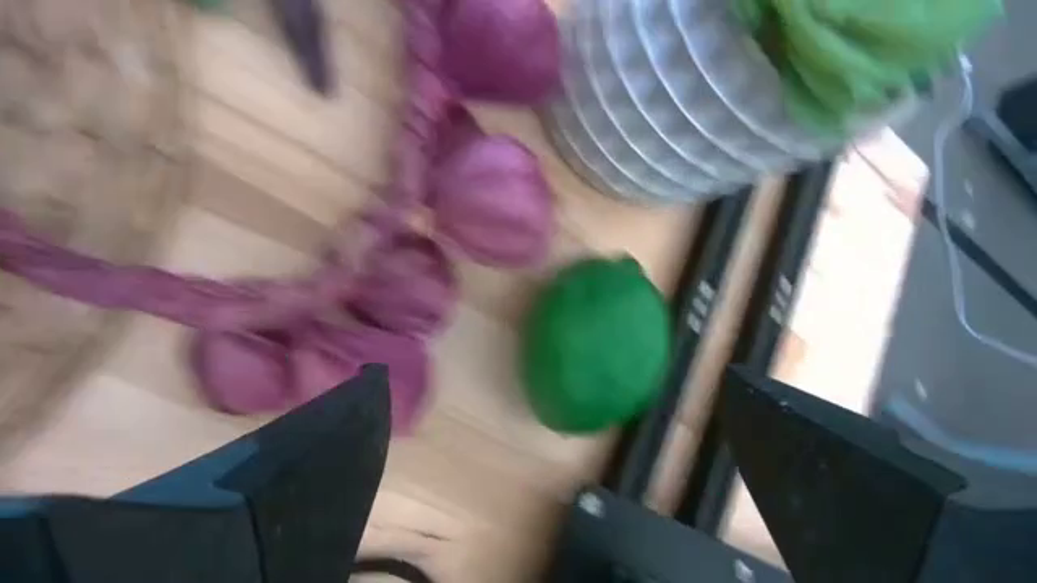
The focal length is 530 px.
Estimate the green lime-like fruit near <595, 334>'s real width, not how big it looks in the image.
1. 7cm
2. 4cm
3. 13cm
1
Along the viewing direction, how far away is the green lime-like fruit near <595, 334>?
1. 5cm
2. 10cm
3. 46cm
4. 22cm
4
